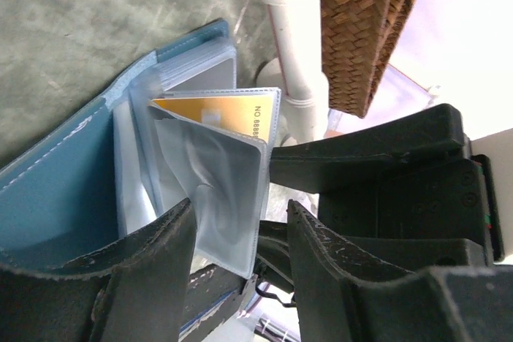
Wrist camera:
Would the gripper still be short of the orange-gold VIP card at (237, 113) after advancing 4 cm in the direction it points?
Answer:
No.
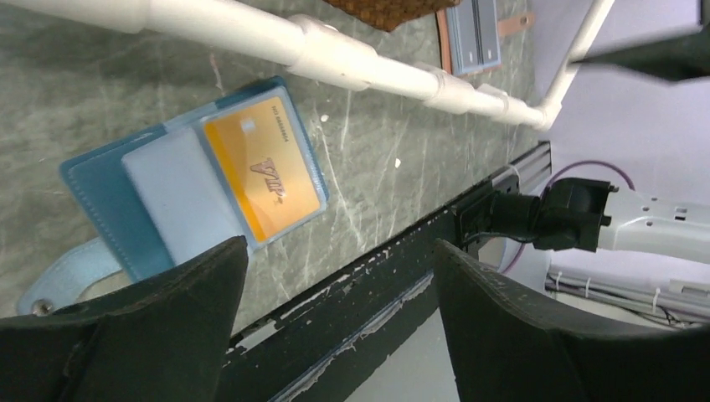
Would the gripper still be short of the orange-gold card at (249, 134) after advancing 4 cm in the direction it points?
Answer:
Yes.
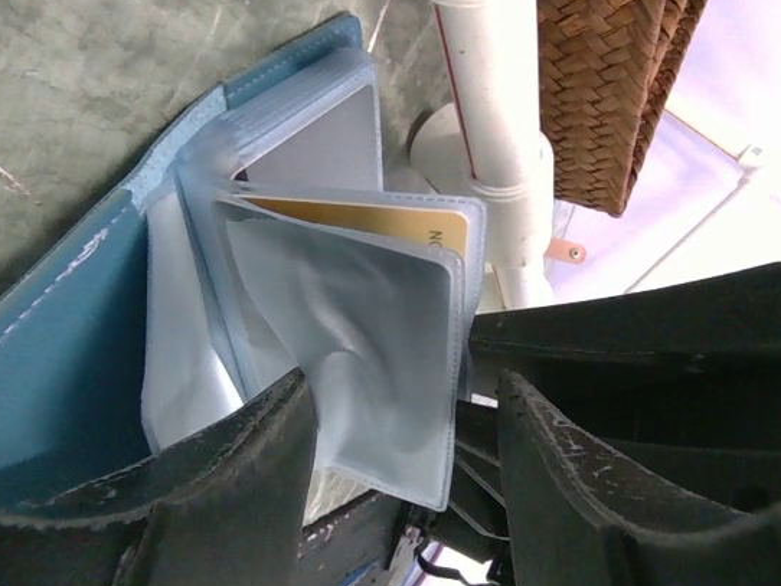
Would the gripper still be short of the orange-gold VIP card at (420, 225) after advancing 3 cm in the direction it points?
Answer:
No.
